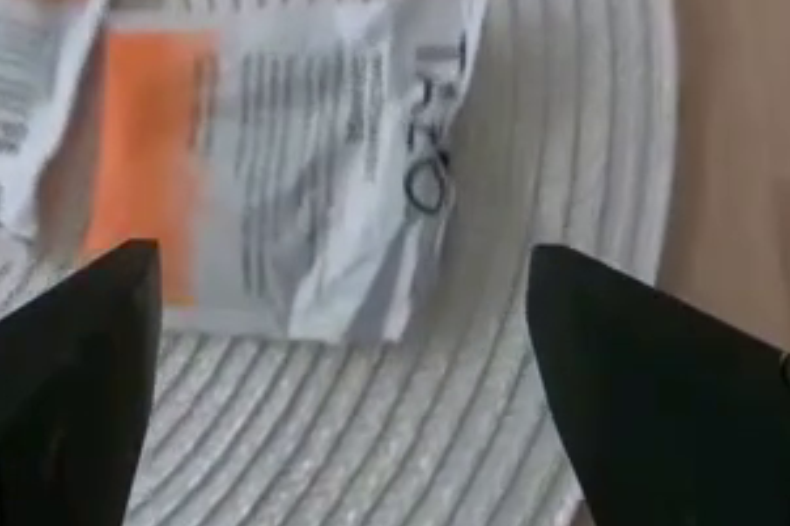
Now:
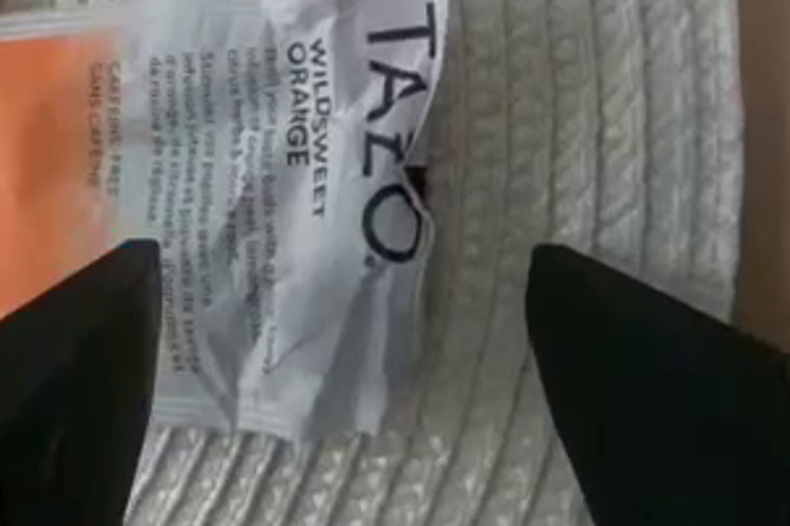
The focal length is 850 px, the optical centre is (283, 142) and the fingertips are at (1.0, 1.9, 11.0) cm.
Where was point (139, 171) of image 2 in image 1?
[229, 139]
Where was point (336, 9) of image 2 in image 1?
[393, 32]
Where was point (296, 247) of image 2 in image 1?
[348, 201]
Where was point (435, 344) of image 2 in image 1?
[447, 279]
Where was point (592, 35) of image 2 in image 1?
[576, 69]
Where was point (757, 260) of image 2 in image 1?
[679, 235]
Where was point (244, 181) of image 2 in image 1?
[312, 152]
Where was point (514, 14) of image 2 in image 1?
[522, 49]
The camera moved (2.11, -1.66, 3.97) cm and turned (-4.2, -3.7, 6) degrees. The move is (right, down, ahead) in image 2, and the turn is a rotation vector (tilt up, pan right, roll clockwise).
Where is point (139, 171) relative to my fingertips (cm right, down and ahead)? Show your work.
Match in image 1: (229, 139)
Lens distortion: small
Without the rotation = (229, 139) rotated by (4.2, 3.7, -6) degrees = (281, 80)
Disparity in x = 281 - 139 = 142 px
Pixels from centre = 281 - 283 = -2 px
Depth = (focal length * move right - pixels from centre * move ahead) / disparity = (850 * 2.11 - (-2) * 3.97) / 142 = (1793.5 - (-7.94)) / 142 = 1801.44 / 142 = 12.7 cm
Right of the camera = (x - centre x) * depth / focal length = (139 - 283) * 12.7 / 850 = -2.2 cm
Down from the camera = (y - centre y) * depth / focal length = (171 - 142) * 12.7 / 850 = 0.4 cm
Offset = (right, down, depth) - fingertips = (-2.2, 0.4, 12.7) - (1.0, 1.9, 11.0) = (-3.2, -1.5, 1.7) cm
Between the fingers? no
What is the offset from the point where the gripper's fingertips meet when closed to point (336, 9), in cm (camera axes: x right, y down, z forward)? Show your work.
Match in image 1: (393, 32)
Lens distortion: small
Without the rotation = (393, 32) rotated by (4.2, 3.7, -6) degrees = (435, -48)
Disparity in x = 435 - 336 = 99 px
Pixels from centre = 435 - 283 = 152 px
Depth = (focal length * move right - pixels from centre * move ahead) / disparity = (850 * 2.11 - 152 * 3.97) / 99 = (1793.5 - 603.44) / 99 = 1190.06 / 99 = 12.0 cm
Right of the camera = (x - centre x) * depth / focal length = (336 - 283) * 12.0 / 850 = 0.7 cm
Down from the camera = (y - centre y) * depth / focal length = (9 - 142) * 12.0 / 850 = -1.9 cm
Offset = (right, down, depth) - fingertips = (0.7, -1.9, 12.0) - (1.0, 1.9, 11.0) = (-0.3, -3.8, 1.0) cm
Between the fingers? no
